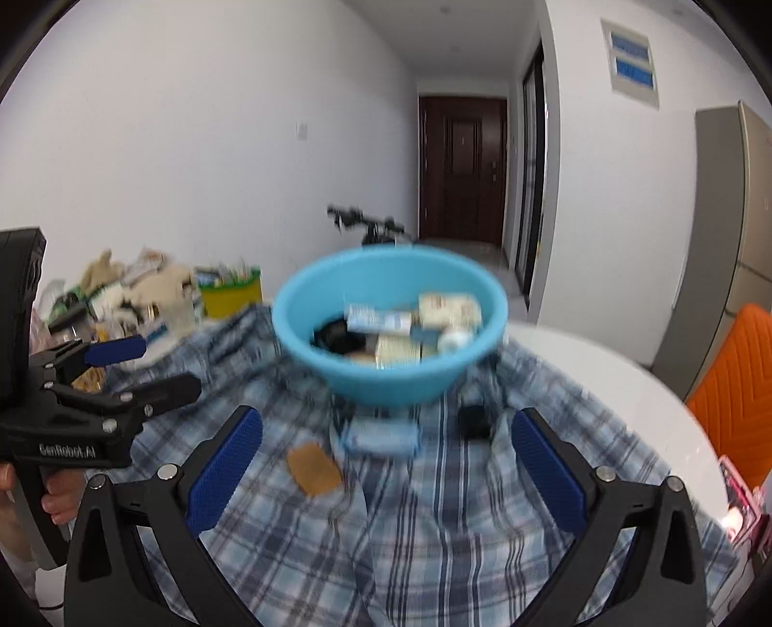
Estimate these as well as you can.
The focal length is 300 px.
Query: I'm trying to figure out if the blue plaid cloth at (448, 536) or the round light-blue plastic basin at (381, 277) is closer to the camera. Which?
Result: the blue plaid cloth
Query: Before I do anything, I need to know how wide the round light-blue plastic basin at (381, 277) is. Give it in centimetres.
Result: 26.3 cm
